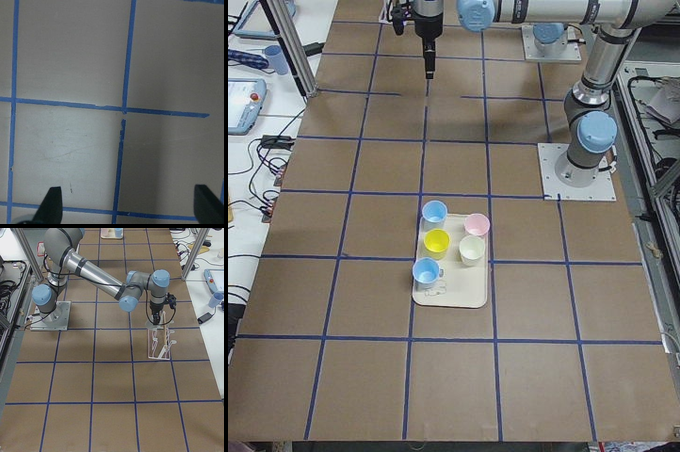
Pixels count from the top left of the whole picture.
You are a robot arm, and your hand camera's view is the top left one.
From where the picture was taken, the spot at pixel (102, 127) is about 47 cm away.
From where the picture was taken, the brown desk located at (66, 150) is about 48 cm away.
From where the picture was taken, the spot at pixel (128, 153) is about 48 cm away.
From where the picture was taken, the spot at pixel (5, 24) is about 45 cm away.
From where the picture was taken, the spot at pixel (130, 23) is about 45 cm away.
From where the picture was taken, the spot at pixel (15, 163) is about 48 cm away.
